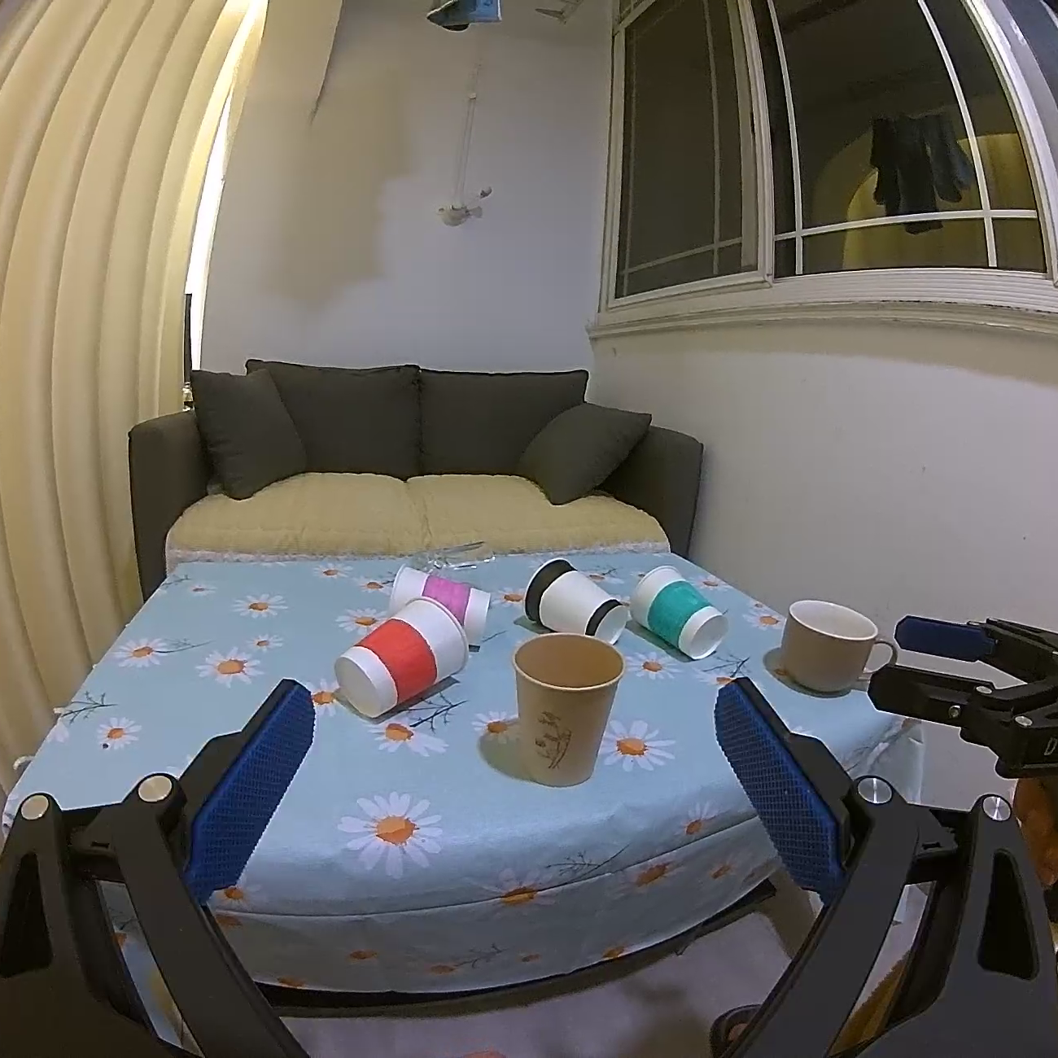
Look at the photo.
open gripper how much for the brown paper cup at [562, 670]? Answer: 57 millimeters
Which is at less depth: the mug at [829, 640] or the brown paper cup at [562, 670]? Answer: the brown paper cup
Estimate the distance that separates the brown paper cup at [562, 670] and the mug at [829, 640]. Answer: 270 millimeters
